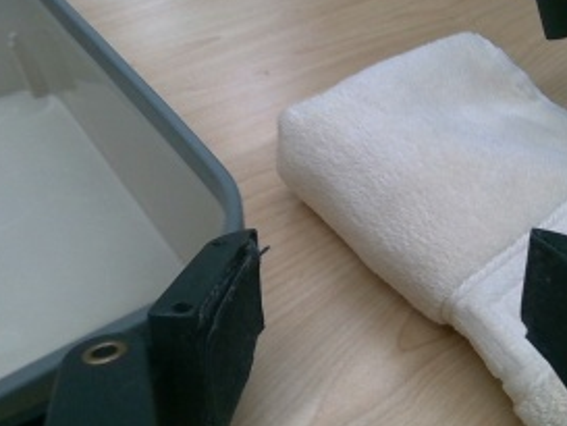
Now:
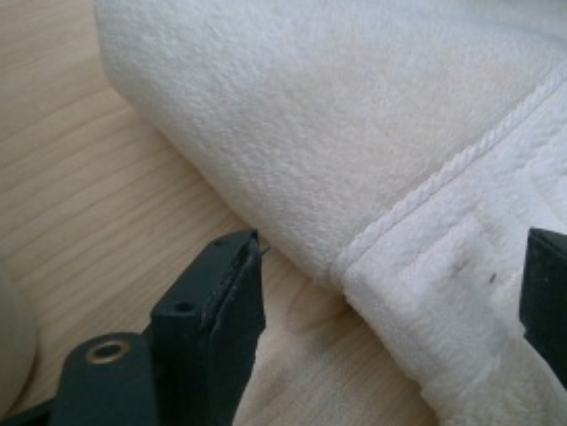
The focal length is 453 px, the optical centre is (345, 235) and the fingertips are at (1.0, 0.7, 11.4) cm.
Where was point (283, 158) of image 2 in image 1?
[415, 231]
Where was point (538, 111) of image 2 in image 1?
out of view
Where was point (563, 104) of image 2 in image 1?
out of view
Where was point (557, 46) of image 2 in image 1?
out of view
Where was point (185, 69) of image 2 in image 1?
[347, 171]
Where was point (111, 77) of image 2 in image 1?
[282, 170]
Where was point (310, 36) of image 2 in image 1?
[430, 156]
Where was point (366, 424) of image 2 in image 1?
[452, 420]
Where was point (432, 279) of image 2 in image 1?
[511, 310]
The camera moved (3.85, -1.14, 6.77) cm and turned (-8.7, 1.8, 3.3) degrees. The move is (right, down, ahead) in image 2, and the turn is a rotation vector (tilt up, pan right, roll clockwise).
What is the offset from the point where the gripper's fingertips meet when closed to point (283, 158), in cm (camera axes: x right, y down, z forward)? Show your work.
In image 1: (415, 231)
Lens distortion: small
With the camera's turn undone = (415, 231) rotated by (8.7, -1.8, -3.3) degrees = (399, 158)
Parallax in x = 399 - 283 = 116 px
Pixels from centre = 399 - 345 = 54 px
Depth = (focal length · move right - pixels from centre · move ahead) / parallax = (453 · 3.85 - 54 · 6.77) / 116 = (1744.05 - 365.58) / 116 = 1378.47 / 116 = 11.9 cm
Right of the camera = (x - centre x) · depth / focal length = (283 - 345) · 11.9 / 453 = -1.6 cm
Down from the camera = (y - centre y) · depth / focal length = (158 - 235) · 11.9 / 453 = -2.0 cm
Offset = (right, down, depth) - fingertips = (-1.6, -2.0, 11.9) - (1.0, 0.7, 11.4) = (-2.6, -2.7, 0.5) cm
Would closing now pinch that exact spot? no
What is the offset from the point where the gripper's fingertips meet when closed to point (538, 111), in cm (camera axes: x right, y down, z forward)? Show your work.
In image 1: out of view, so can't triangulate
Depth ≈ 13.5 cm
Right of the camera = (x - centre x) · depth / focal length = (538 - 345) · 13.5 / 453 = 5.8 cm
Down from the camera = (y - centre y) · depth / focal length = (111 - 235) · 13.5 / 453 = -3.7 cm
Offset = (right, down, depth) - fingertips = (5.8, -3.7, 13.5) - (1.0, 0.7, 11.4) = (4.8, -4.4, 2.1) cm
Would closing now pinch that exact spot? no
